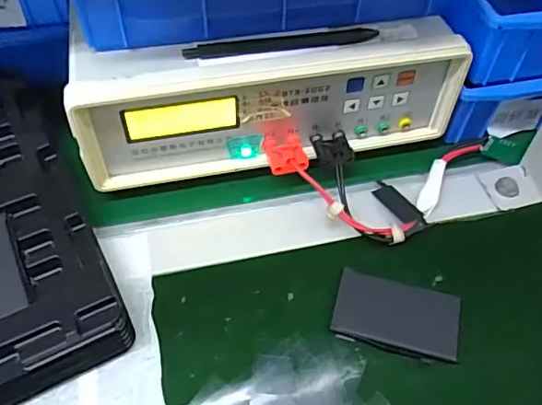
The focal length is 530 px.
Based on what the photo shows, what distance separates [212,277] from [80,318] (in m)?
0.099

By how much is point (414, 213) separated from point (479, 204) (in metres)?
0.058

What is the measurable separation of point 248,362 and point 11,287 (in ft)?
0.498

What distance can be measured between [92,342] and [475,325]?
24.7cm

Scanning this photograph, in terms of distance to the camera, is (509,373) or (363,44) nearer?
(509,373)

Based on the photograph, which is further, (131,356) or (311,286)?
(311,286)

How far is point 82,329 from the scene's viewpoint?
0.302 m

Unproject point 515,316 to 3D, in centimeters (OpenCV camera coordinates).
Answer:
(16.9, 7.9, 36.5)

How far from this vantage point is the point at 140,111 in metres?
0.365

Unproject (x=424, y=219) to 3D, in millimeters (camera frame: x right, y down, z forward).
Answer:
(115, 13, 397)

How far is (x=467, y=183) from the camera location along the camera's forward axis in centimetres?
42.6

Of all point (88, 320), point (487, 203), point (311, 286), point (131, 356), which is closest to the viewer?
point (88, 320)

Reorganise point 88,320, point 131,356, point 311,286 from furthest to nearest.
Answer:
point 311,286 > point 131,356 > point 88,320

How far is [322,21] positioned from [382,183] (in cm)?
13.6

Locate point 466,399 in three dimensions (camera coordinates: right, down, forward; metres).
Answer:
(0.120, 0.121, 0.324)

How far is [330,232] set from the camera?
1.283 ft

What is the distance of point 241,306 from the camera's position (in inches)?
14.24

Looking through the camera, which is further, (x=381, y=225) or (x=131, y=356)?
(x=381, y=225)

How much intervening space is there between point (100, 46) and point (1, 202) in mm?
128

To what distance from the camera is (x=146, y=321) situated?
35.0cm

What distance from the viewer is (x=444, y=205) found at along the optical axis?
40.9 centimetres

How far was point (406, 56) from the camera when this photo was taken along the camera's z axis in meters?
0.371

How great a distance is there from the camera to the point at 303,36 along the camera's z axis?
380mm
